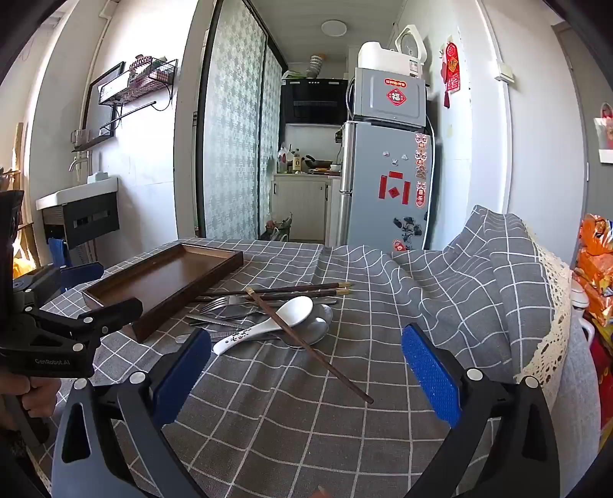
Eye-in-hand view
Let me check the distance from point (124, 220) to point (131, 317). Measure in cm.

106 cm

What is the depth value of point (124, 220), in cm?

86 cm

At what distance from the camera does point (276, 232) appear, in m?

1.96 m

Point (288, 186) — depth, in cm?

223 cm

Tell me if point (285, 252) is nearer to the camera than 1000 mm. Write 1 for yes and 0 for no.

1

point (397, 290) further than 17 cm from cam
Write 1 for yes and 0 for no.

1

